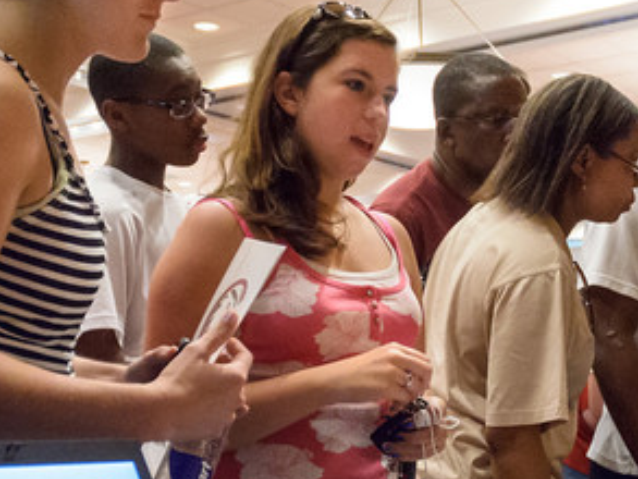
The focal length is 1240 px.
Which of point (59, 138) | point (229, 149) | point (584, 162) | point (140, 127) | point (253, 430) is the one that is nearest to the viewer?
point (59, 138)

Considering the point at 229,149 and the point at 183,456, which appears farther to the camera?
the point at 229,149

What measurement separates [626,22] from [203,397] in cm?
672

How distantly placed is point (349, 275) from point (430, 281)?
51cm

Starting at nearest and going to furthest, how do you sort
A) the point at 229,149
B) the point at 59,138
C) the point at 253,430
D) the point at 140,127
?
the point at 59,138 → the point at 253,430 → the point at 229,149 → the point at 140,127

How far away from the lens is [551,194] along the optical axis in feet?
6.85

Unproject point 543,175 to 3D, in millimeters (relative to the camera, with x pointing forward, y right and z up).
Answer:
(2113, 386, 111)

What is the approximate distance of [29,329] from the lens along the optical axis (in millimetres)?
1173

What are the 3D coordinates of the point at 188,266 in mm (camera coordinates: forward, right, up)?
(1527, -153, -33)

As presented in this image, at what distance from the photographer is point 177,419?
1088 millimetres

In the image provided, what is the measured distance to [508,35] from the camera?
7743 millimetres

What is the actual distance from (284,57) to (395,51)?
0.15 metres

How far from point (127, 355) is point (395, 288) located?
89cm

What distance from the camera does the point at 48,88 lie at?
1280mm

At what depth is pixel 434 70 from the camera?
5436 mm

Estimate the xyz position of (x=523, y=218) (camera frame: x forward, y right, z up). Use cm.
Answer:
(201, 33, 3)

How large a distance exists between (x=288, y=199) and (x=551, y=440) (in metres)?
0.59

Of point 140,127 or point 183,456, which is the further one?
point 140,127

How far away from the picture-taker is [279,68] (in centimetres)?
171

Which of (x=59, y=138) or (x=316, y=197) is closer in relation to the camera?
(x=59, y=138)

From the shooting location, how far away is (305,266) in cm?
154

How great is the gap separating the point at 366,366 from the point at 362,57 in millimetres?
483

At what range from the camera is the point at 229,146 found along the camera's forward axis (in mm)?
1754
